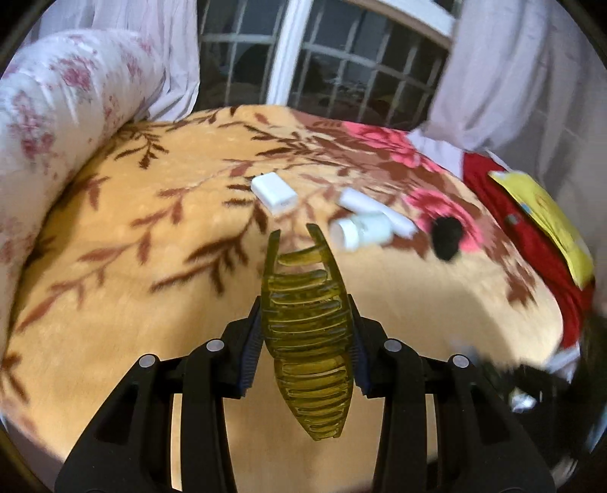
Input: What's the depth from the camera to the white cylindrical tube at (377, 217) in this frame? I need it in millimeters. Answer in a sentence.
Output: The white cylindrical tube at (377, 217) sits 272 millimeters from the camera.
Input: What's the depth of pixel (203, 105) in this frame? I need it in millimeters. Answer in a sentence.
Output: Pixel (203, 105) sits 582 millimeters from the camera.
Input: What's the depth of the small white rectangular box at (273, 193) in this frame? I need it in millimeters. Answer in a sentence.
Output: The small white rectangular box at (273, 193) sits 276 millimeters from the camera.
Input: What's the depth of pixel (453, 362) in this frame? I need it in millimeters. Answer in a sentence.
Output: Pixel (453, 362) sits 60 millimeters from the camera.
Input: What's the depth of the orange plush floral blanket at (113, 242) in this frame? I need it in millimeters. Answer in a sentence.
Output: The orange plush floral blanket at (113, 242) sits 187 millimeters from the camera.
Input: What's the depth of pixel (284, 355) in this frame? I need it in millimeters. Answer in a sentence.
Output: Pixel (284, 355) sits 90 millimeters from the camera.
